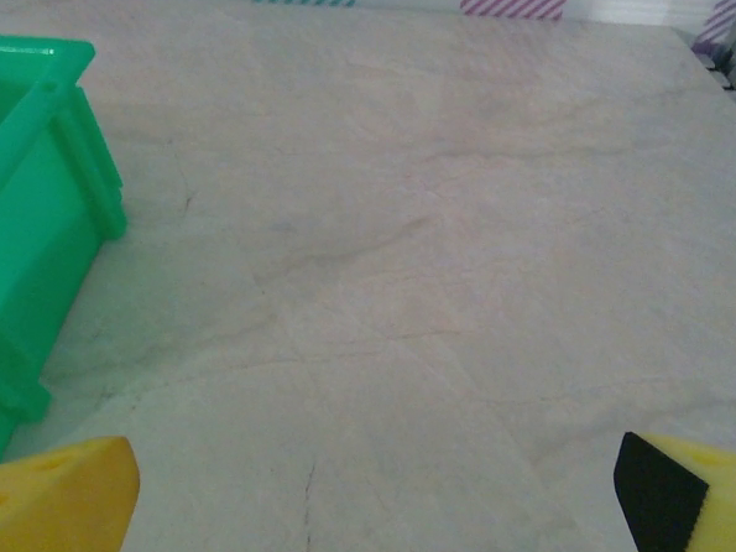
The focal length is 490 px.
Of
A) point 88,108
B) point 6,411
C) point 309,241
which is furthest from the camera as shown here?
point 309,241

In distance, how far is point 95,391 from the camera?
18.6cm

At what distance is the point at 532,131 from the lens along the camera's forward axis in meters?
0.311

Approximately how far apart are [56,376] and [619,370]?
0.754 ft

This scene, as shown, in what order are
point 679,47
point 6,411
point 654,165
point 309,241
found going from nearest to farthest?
point 6,411 < point 309,241 < point 654,165 < point 679,47

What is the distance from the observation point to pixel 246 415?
0.184 m

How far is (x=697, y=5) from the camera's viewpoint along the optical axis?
40.8 centimetres

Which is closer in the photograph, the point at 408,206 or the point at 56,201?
the point at 56,201

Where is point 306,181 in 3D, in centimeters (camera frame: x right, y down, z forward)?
(-3.4, -5.2, 26.7)

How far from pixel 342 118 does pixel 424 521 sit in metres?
0.234

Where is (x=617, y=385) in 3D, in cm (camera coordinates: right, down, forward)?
(10.5, 4.6, 20.2)

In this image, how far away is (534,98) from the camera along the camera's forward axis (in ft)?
1.101

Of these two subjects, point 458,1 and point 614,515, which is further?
point 458,1

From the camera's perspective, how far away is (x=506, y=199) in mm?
269

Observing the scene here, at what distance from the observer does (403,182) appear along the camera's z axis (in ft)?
0.892

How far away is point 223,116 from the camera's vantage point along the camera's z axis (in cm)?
29.8

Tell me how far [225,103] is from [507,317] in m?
0.218

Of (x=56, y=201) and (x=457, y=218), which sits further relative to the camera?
(x=457, y=218)

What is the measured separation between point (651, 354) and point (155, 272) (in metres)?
0.226

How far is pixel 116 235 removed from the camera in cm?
22.8

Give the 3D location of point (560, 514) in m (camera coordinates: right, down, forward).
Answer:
(0.068, 0.084, 0.169)

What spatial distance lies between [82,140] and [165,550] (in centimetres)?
15.2

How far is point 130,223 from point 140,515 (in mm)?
138
